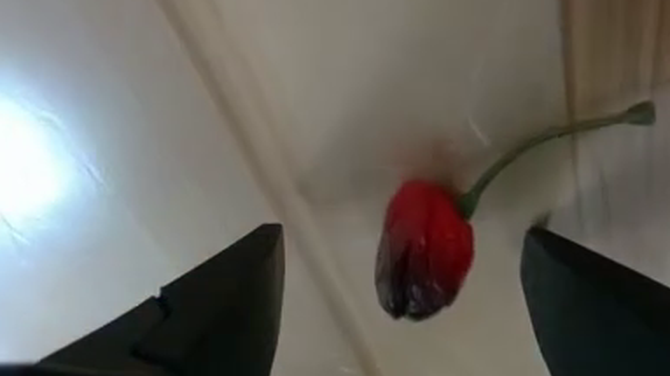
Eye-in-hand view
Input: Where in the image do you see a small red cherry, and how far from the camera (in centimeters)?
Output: column 425, row 247, 10.3 centimeters
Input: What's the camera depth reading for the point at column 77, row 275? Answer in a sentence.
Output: The point at column 77, row 275 sits about 13.8 centimeters away.
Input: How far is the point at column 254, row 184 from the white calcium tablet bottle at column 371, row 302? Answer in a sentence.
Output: I can't tell, because I don't see any white calcium tablet bottle.
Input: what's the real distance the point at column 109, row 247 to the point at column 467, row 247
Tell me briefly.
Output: Best guess: 7.9 centimeters.
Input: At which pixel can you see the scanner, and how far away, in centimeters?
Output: I don't see any scanner in this image.
